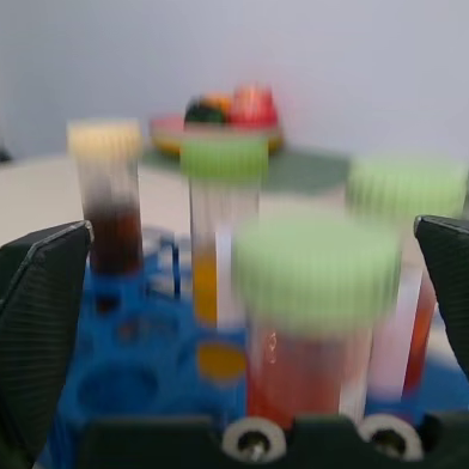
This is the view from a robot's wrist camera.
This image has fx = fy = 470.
The green cap at (321, 273) width?
0.03 m
What's the distance from my viewpoint to the green cap at (321, 273)?
0.08 m
